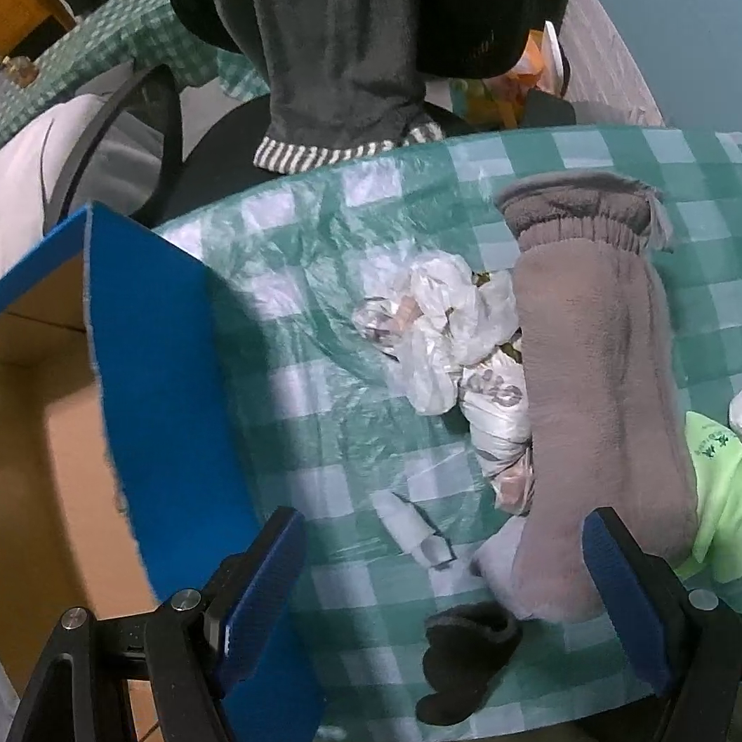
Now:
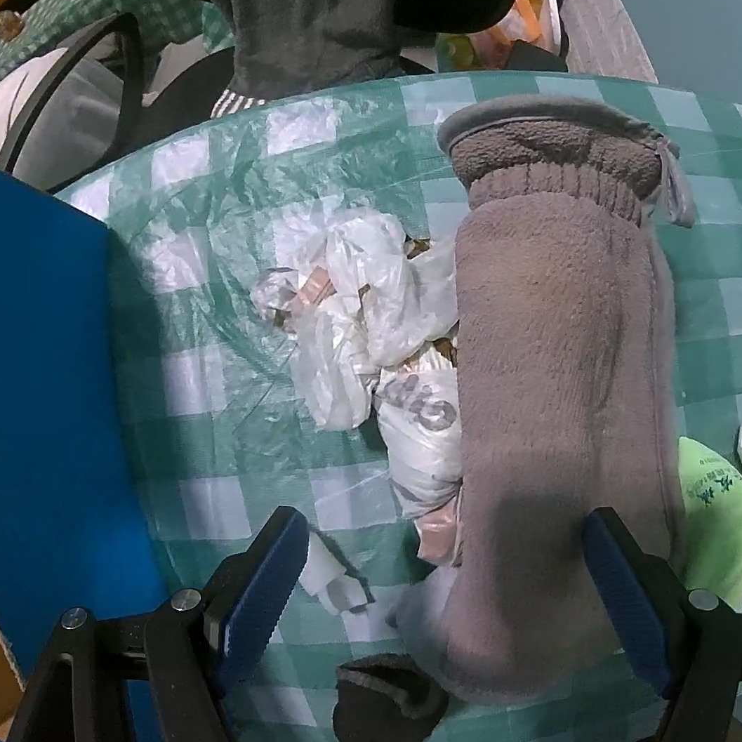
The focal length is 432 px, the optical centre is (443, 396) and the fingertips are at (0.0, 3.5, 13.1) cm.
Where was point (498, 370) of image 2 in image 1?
[549, 363]
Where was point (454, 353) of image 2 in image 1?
[517, 354]
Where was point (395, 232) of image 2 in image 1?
[463, 268]
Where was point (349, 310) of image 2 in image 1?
[436, 327]
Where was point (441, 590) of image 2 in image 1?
[514, 534]
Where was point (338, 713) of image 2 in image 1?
[428, 657]
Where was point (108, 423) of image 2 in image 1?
[220, 429]
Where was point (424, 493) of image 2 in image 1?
[502, 454]
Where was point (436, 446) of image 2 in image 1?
[510, 417]
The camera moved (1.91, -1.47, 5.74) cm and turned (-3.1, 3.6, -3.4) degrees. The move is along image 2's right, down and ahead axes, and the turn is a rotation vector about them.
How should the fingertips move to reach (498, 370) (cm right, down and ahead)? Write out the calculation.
Same point in image 1: (549, 363)
Lens distortion: too large to triangulate
Depth ≈ 11.0 cm
Right of the camera = (x - centre x) × depth / focal length = (498 - 443) × 11.0 / 432 = 1.4 cm
Down from the camera = (y - centre y) × depth / focal length = (370 - 396) × 11.0 / 432 = -0.7 cm
Offset = (right, down, depth) - fingertips = (1.4, -0.7, 11.0) - (0.0, 3.5, 13.1) = (1.4, -4.2, -2.1) cm
Would the fingertips close on that exact spot? no
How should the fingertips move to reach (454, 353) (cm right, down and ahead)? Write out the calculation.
Same point in image 1: (517, 354)
Lens distortion: small
Without the rotation = (517, 354) rotated by (3.1, -3.6, 3.4) degrees = (493, 334)
Shift in x = 493 - 454 = 39 px
Pixels from centre = 493 - 443 = 50 px
Depth = (focal length × move right - pixels from centre × move ahead) / shift = (432 × 1.91 - 50 × 5.74) / 39 = (825.12 - 287) / 39 = 538.12 / 39 = 13.8 cm
Right of the camera = (x - centre x) × depth / focal length = (454 - 443) × 13.8 / 432 = 0.4 cm
Down from the camera = (y - centre y) × depth / focal length = (353 - 396) × 13.8 / 432 = -1.4 cm
Offset = (right, down, depth) - fingertips = (0.4, -1.4, 13.8) - (0.0, 3.5, 13.1) = (0.4, -4.9, 0.7) cm
Would the fingertips close on that exact spot? no
